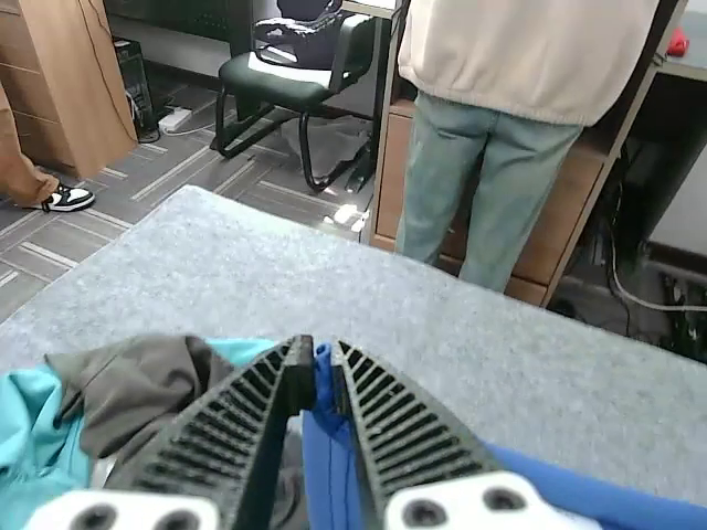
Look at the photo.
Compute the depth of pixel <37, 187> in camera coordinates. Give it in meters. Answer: 1.71 metres
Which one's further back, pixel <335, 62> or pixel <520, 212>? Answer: Pixel <335, 62>
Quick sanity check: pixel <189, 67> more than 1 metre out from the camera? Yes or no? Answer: Yes
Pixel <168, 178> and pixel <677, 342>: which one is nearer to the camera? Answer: Pixel <677, 342>
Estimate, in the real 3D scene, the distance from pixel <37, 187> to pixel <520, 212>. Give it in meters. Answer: 1.56 metres
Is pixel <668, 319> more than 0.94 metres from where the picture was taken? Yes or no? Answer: Yes
